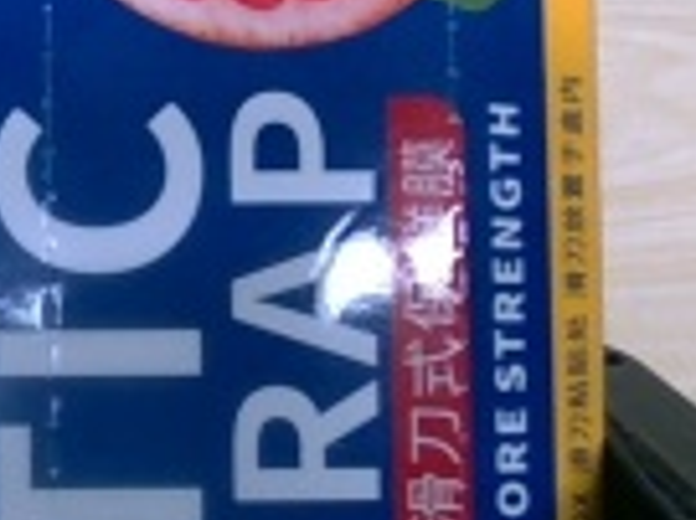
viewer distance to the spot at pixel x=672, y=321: 0.383 m.
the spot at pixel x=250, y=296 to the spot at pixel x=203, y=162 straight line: 0.010 m.
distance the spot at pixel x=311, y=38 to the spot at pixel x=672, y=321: 0.317 m.
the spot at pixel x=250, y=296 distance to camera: 0.083 m.
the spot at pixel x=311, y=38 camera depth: 0.086 m.
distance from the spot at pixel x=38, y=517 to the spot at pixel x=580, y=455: 0.040 m.
